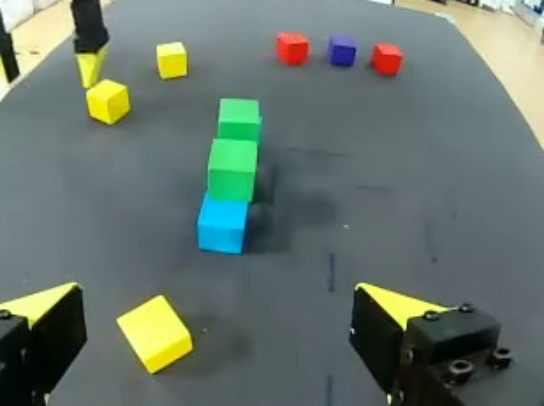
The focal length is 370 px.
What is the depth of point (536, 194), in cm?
29.6
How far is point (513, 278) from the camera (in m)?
0.23
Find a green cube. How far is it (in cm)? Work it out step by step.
Pixel: (233, 159)
Endpoints: (229, 198), (234, 140)
Size in the image = √((234 - 229)² + (198 - 140)²) = 58 px
Physical size ≈ 3.8 cm
Distance = focal length · physical size / size in the image = 370 · 3.8 / 58 = 24.2 cm
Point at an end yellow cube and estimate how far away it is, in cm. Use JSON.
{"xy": [171, 53], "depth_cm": 40.7}
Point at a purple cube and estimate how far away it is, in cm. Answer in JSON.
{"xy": [344, 50], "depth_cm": 44.3}
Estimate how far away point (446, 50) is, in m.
0.53
